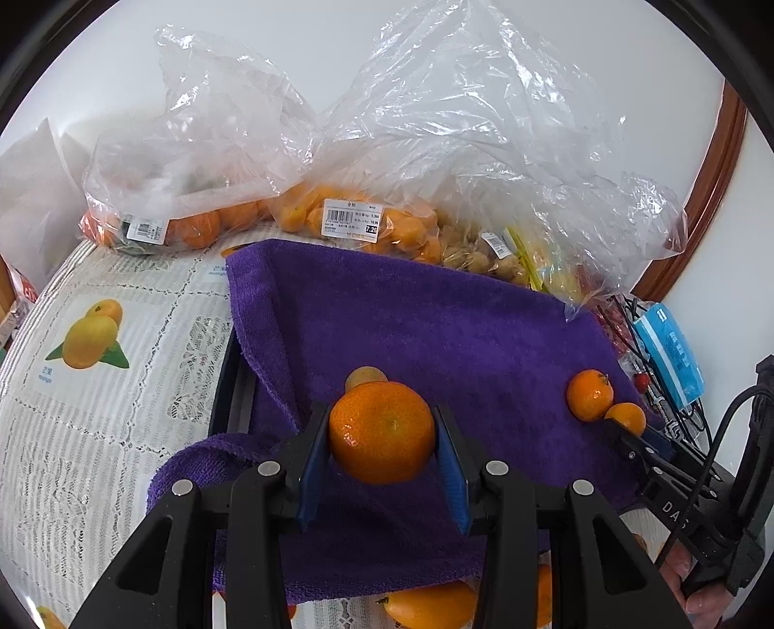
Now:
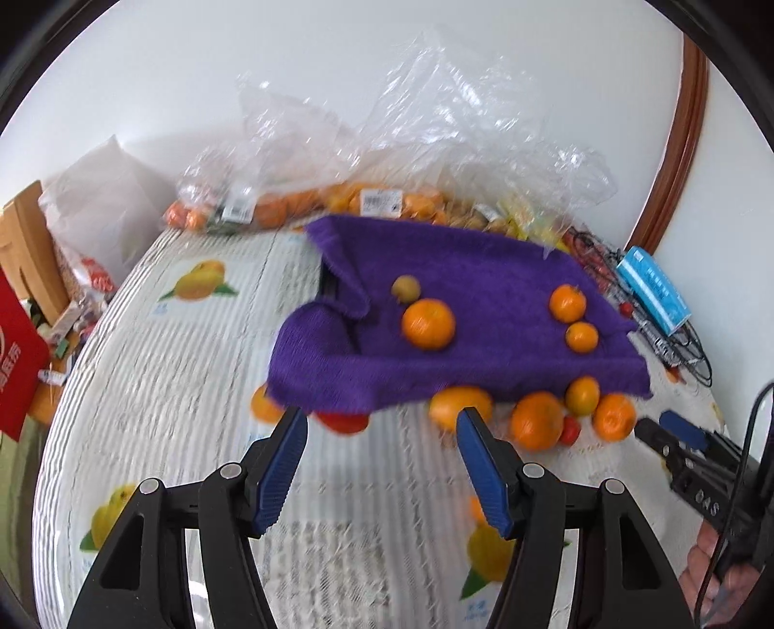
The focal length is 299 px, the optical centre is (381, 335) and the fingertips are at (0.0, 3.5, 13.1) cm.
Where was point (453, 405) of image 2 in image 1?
[420, 608]
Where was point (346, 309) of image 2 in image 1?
[253, 455]
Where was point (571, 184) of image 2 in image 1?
[644, 241]
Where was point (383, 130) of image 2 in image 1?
[361, 110]
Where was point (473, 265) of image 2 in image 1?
[472, 327]
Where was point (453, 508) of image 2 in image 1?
out of view
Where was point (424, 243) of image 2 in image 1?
[407, 291]
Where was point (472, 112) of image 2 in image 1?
[523, 95]
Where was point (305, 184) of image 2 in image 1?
[245, 186]
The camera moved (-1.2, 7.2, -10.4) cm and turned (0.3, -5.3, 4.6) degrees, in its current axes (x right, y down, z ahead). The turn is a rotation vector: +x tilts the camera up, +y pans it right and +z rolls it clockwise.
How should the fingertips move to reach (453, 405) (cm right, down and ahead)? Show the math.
Match in image 1: (420, 608)
Lens distortion: too large to triangulate
Estimated depth ~ 18.4 cm
Right of the camera ~ 4.6 cm
Down from the camera ~ 4.5 cm
Offset = (right, down, depth) - fingertips = (4.6, 4.5, 18.4) - (0.0, 3.5, 13.1) = (4.6, 1.0, 5.3) cm
Would closing now pinch that exact spot? no
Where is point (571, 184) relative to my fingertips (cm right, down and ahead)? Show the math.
Match in image 1: (644, 241)
Lens distortion: too large to triangulate
Estimated depth ~ 21.3 cm
Right of the camera ~ 18.0 cm
Down from the camera ~ -14.3 cm
Offset = (right, down, depth) - fingertips = (18.0, -14.3, 21.3) - (0.0, 3.5, 13.1) = (18.0, -17.8, 8.2) cm
Would closing now pinch that exact spot? no
